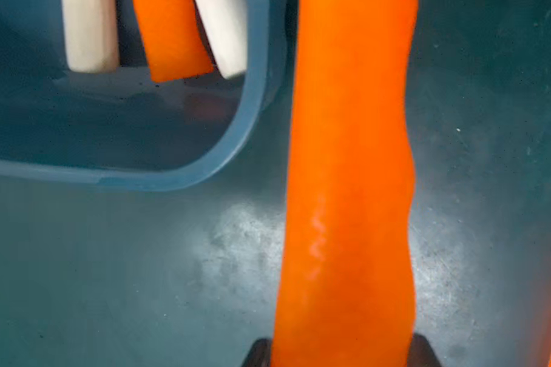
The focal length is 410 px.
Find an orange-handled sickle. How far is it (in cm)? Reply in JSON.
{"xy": [346, 310], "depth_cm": 7.6}
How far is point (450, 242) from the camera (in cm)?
21.5
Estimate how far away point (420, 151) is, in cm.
21.0
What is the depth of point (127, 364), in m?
0.279
